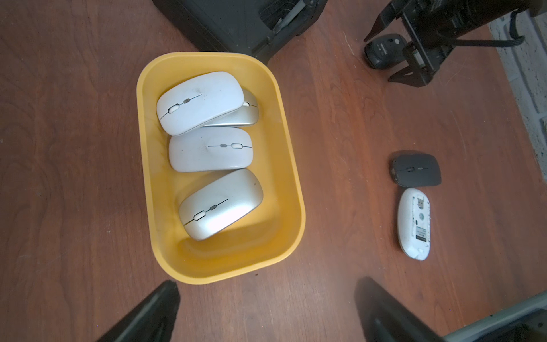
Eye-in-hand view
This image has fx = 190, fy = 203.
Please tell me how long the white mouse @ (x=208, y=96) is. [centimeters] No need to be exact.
11
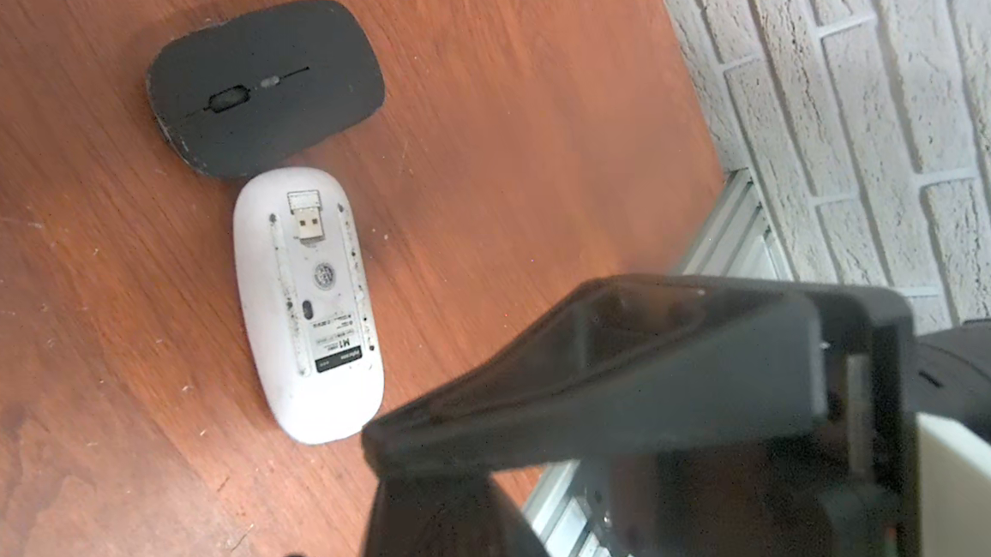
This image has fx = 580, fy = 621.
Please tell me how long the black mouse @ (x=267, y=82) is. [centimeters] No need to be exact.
11
